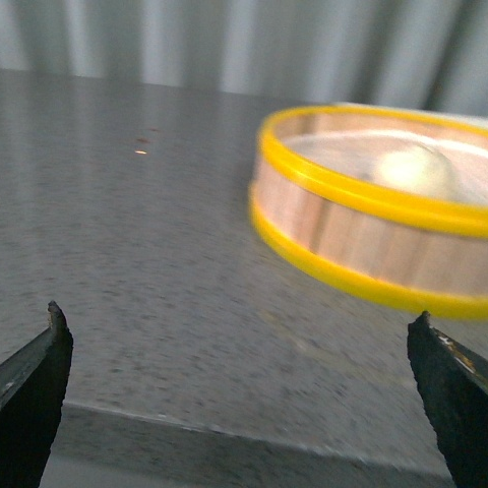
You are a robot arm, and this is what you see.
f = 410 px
Q1. Which way, and how far, should the hand shift sideways to be centered on the yellow-rimmed steamer basket at [397, 248]? Roughly is fine. Answer in a sentence.
A1. The off-center distance of the yellow-rimmed steamer basket at [397, 248] from the gripper centerline is 4 inches to the right.

Q2. How much does the wrist need to advance for the fingertips to be even with the yellow-rimmed steamer basket at [397, 248]? Roughly is fine. Answer in a sentence.
A2. Projected onto the approach axis, the distance from the fingertips to the yellow-rimmed steamer basket at [397, 248] comes to 4 inches.

